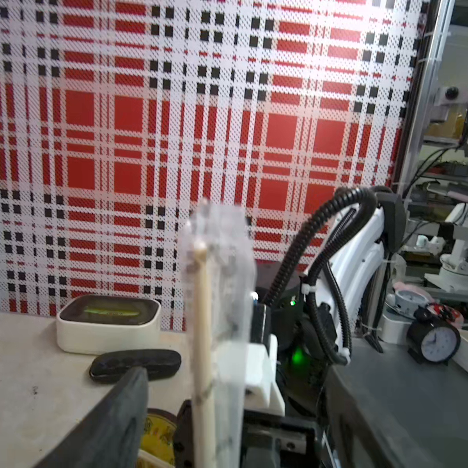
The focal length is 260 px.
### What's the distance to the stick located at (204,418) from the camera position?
7 cm

